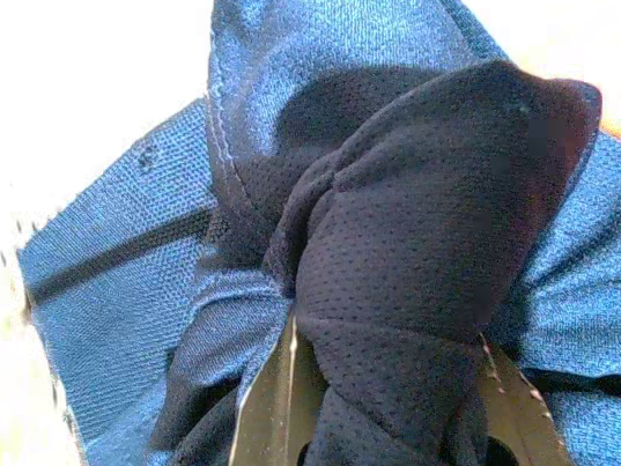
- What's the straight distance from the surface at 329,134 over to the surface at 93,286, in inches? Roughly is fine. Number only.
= 3
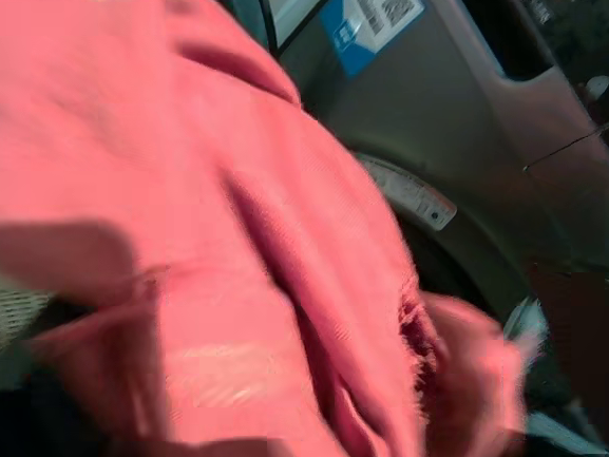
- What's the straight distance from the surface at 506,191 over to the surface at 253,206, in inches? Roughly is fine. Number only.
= 9
